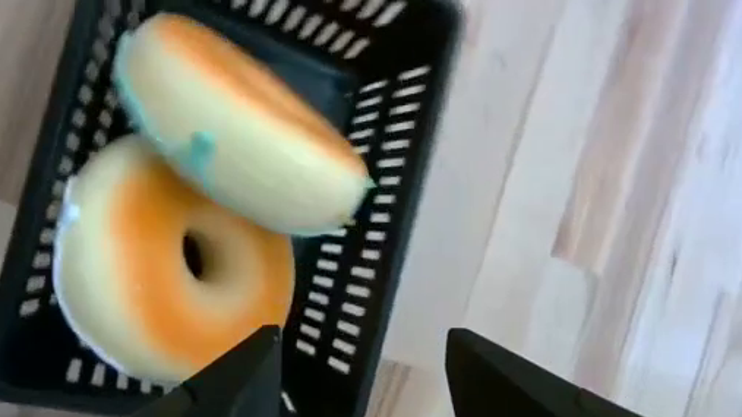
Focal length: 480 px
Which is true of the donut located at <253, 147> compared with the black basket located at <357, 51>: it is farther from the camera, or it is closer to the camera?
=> closer
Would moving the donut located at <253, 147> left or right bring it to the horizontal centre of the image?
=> right
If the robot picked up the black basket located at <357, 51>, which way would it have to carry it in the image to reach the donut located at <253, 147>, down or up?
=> down
